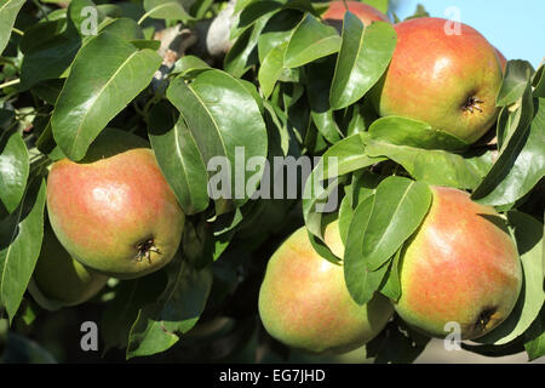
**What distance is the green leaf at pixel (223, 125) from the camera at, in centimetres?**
62.9 centimetres

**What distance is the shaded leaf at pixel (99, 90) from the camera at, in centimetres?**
61.5 centimetres

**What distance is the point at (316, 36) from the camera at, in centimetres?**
65.2 centimetres

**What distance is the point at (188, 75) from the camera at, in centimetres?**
65.3 centimetres

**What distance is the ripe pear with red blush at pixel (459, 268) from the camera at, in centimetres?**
60.7 centimetres

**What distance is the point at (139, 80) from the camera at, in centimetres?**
61.4 centimetres

